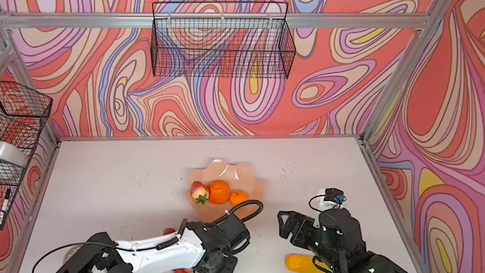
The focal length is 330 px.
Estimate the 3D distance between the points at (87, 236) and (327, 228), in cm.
41.9
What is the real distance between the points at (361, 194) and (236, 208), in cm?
58.7
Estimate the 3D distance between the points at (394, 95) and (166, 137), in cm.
81.5
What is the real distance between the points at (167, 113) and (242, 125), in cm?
28.9
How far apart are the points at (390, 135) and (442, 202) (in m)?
0.332
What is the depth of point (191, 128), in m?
1.252
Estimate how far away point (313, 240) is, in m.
0.689
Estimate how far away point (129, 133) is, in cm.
126.0
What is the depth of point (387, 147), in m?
1.162
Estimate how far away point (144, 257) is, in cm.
51.2
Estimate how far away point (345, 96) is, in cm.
115.9
